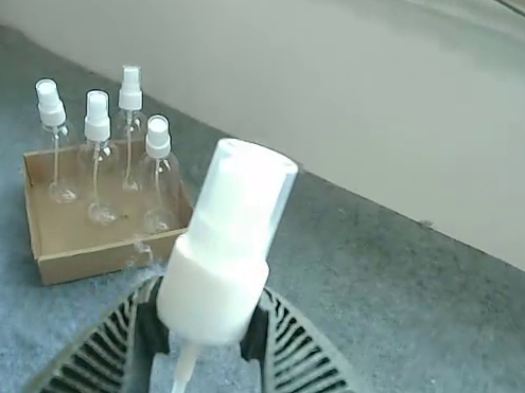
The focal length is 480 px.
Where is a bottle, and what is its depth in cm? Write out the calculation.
Position in the image: (59, 137)
Edge pixels: (43, 142), (74, 138)
Size in the image = √((74 − 43)² + (142 − 138)²) = 31 px
True size ≈ 3.2 cm
Depth = focal length × true size / size in the image = 480 × 3.2 / 31 = 49.5 cm
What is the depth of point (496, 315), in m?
0.489
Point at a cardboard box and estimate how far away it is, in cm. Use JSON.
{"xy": [54, 237], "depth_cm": 49.1}
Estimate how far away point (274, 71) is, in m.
0.551
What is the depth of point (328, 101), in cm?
53.7
